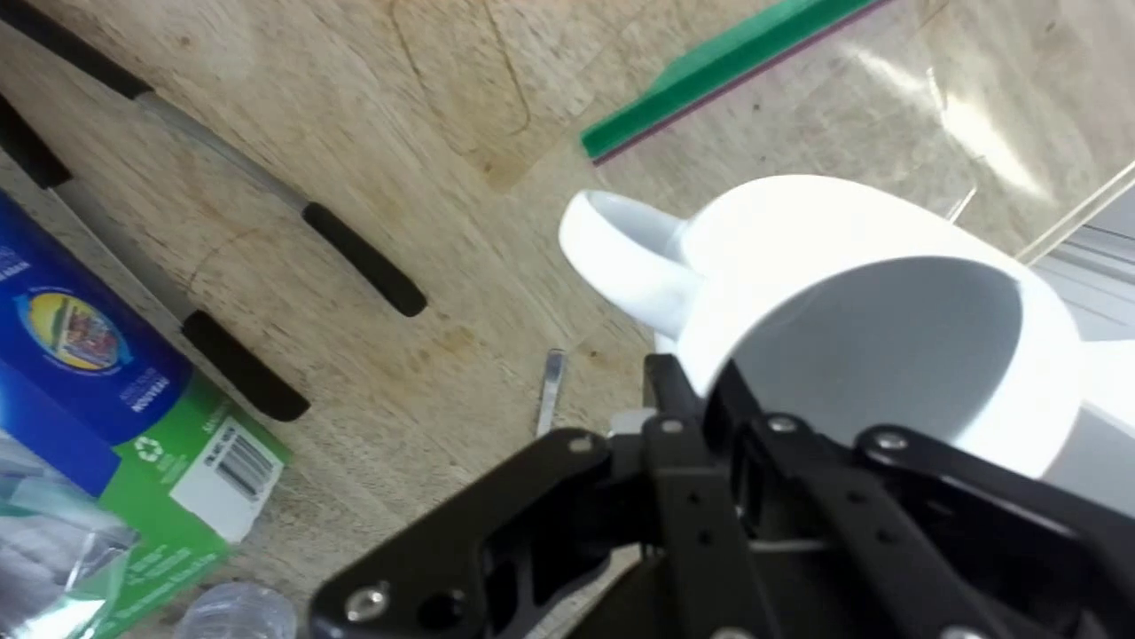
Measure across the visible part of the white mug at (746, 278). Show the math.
True size ≈ 12.8 cm
Opposite edges: (564, 217), (1079, 390)
Size in the image = √((1079 - 564)² + (390 - 217)²) = 543 px
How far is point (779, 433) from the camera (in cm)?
12.5
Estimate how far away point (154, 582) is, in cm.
28.4
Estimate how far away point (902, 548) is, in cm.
8.6
